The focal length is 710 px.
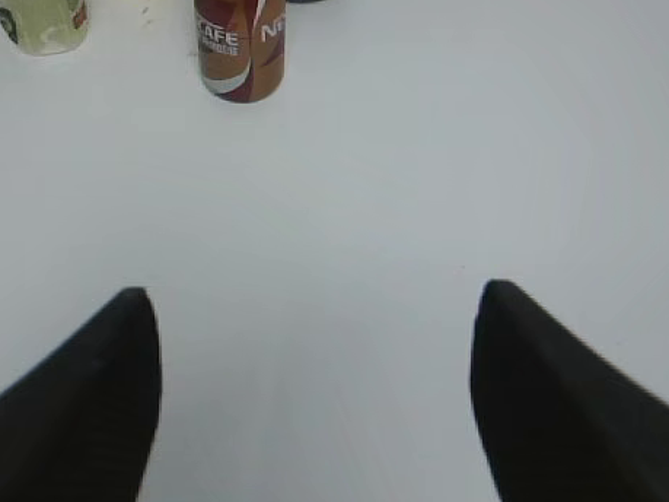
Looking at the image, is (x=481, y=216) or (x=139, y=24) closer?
(x=481, y=216)

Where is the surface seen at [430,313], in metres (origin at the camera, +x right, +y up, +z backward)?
(0.052, -0.033, -0.388)

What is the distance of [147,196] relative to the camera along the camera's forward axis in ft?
1.36

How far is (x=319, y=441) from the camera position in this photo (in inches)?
13.69

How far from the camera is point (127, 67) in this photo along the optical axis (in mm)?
471

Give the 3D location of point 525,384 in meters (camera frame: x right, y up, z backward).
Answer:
(0.025, -0.017, -0.097)

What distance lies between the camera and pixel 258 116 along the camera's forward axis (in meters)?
0.46

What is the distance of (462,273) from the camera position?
40.3 cm

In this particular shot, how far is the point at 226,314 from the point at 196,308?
0.02m

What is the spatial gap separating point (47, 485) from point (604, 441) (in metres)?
0.06

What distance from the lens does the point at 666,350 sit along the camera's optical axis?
387 millimetres

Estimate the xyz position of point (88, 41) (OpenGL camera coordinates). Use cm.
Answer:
(-16.9, 14.4, -48.3)

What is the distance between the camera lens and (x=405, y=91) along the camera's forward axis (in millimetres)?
476

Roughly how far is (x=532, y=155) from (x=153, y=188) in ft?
0.78

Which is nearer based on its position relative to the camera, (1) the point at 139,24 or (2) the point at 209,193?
(2) the point at 209,193

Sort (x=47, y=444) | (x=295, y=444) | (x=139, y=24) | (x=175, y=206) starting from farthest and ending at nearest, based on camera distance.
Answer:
(x=139, y=24) → (x=175, y=206) → (x=295, y=444) → (x=47, y=444)

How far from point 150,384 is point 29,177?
0.34 metres

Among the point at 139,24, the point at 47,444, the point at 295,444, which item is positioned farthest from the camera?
the point at 139,24

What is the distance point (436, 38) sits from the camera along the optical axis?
0.51 metres

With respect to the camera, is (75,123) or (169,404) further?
(75,123)

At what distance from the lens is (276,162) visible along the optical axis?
435 mm

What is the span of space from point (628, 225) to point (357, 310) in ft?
0.57

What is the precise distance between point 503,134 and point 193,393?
0.829 feet
